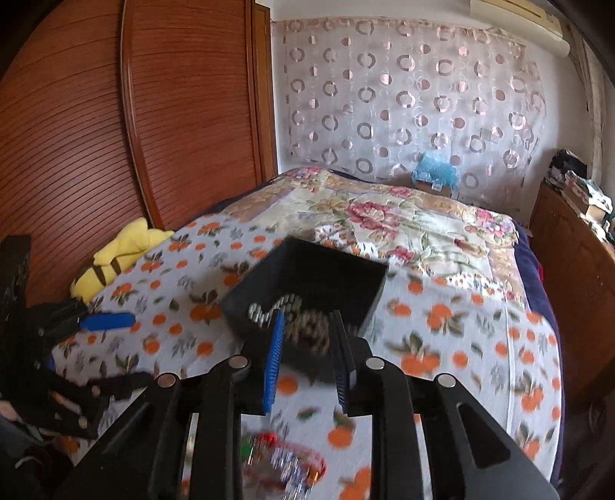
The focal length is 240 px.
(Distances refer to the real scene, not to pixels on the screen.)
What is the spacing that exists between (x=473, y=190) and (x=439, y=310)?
1.844 m

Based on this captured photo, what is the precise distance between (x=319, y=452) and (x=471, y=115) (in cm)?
207.0

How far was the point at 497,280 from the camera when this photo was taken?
65.3 centimetres

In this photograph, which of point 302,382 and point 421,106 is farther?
point 421,106

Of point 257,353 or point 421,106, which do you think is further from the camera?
point 421,106

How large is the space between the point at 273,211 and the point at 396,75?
4.949 ft

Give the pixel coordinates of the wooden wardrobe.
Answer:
(115, 134)

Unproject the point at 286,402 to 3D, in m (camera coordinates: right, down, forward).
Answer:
(-0.017, 0.129, 0.185)

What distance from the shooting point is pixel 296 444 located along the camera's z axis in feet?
0.504

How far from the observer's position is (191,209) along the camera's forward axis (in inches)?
38.12

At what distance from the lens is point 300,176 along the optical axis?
4.350 feet

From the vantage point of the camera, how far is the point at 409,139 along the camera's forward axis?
1610 millimetres

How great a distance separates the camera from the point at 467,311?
0.245 m

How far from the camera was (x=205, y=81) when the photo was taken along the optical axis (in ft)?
2.479

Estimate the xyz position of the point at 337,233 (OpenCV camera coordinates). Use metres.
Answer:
(0.112, -0.093, 0.838)

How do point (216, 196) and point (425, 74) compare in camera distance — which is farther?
point (425, 74)

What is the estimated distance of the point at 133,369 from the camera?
0.649 feet

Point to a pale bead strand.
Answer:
(280,304)

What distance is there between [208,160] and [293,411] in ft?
3.556
